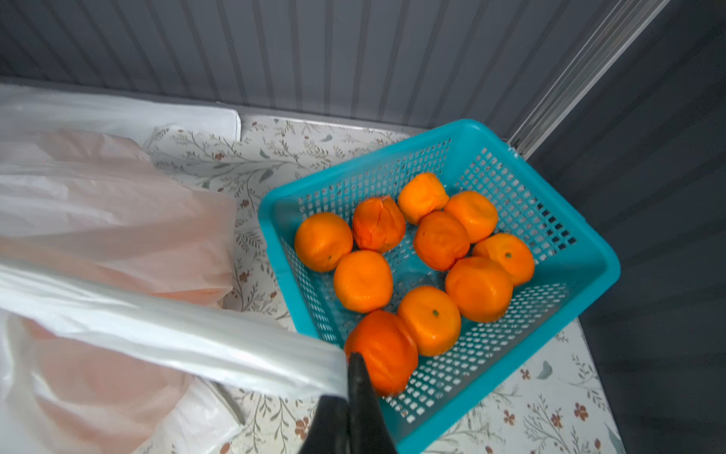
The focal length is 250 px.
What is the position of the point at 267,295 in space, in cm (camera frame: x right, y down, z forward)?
(-11.1, 8.9, 33.4)

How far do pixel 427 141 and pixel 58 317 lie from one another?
1.197 ft

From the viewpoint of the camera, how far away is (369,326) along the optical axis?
267mm

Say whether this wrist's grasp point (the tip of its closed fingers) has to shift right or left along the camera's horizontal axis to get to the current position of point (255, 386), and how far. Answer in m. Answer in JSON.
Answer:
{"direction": "left", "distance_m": 0.031}

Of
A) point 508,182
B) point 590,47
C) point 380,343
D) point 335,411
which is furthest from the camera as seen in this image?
point 590,47

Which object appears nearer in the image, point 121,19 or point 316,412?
point 316,412

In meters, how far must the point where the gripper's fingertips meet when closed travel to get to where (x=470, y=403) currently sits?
0.170

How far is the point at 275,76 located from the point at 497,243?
459mm

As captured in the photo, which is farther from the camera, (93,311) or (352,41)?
(352,41)

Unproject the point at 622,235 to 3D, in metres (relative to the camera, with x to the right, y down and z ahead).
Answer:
(0.378, 0.017, 0.355)

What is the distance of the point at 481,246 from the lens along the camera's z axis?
0.353 metres

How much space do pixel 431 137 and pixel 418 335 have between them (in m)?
0.242

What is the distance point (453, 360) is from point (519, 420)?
0.399 feet

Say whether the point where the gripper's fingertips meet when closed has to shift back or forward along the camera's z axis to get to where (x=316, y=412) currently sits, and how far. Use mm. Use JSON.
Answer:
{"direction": "back", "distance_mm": 28}

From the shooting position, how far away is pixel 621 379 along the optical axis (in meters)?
0.335

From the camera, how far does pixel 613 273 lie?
27.9 cm

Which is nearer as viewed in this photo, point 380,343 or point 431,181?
point 380,343

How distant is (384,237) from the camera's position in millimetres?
323

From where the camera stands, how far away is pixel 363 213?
332mm

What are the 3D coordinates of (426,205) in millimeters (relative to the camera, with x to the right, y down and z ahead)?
(103, -23, 352)

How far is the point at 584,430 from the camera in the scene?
0.296 meters

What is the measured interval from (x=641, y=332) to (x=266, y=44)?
663mm

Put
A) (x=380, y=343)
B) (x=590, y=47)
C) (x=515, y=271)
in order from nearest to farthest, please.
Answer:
(x=380, y=343) < (x=515, y=271) < (x=590, y=47)

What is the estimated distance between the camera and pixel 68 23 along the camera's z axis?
428mm

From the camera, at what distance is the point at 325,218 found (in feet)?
1.030

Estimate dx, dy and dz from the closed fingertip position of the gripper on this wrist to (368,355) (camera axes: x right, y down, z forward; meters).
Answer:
(0.015, 0.071, 0.154)

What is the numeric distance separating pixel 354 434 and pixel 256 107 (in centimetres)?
57.5
